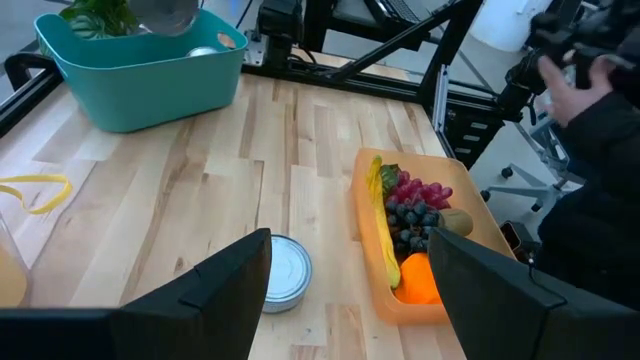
Q: Lateral shift needed to align the end effector with the can at (290,278), in cm?
A: Roughly 4.6 cm to the left.
Q: Distance the end effector must still advance to draw level with the can at (290,278), in cm?
A: 20.4 cm or so.
Q: Homework: given the wrist camera view, must the robot's hand move up or down to point directly at the can at (290,278)?
A: Shift down.
